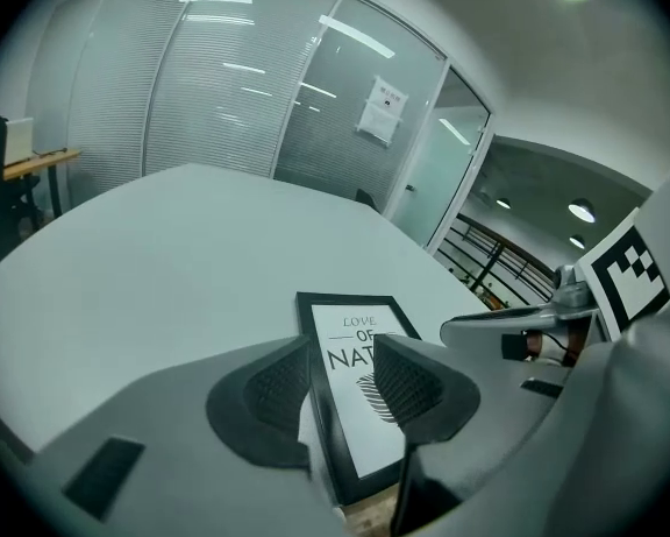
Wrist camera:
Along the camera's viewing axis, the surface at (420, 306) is 314 millimeters out.
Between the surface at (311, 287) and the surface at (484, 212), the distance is 8456 millimeters.
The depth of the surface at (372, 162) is 1390 millimeters.
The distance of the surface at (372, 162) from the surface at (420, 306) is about 1497 millimeters.
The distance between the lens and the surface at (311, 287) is 269 millimeters.
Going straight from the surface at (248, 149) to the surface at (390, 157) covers 1222 millimeters.
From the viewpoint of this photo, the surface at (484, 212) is 5604 millimeters away.
